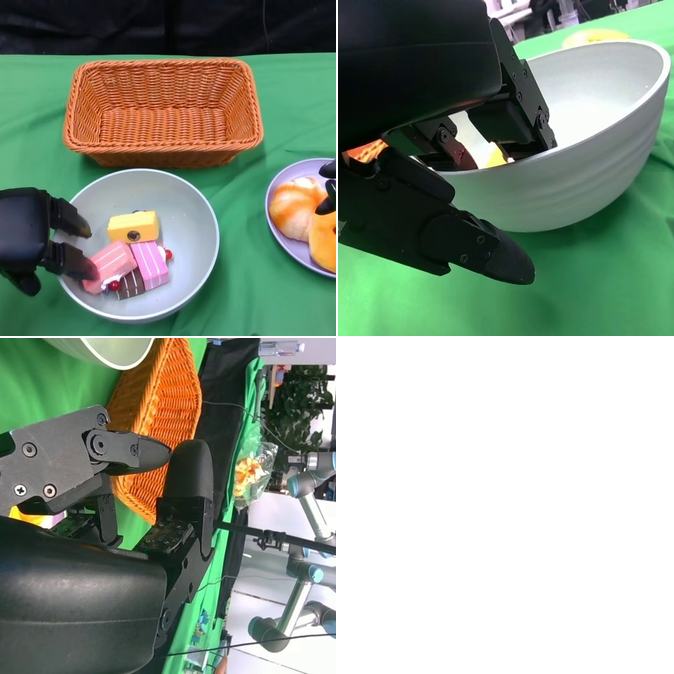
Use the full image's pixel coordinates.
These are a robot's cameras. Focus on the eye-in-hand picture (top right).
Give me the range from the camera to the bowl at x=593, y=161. approx. 125 mm
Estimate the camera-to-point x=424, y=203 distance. approx. 75 mm
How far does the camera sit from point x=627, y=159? approx. 146 mm
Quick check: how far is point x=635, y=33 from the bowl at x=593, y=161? approx. 572 mm
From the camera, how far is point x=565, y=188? approx. 132 mm
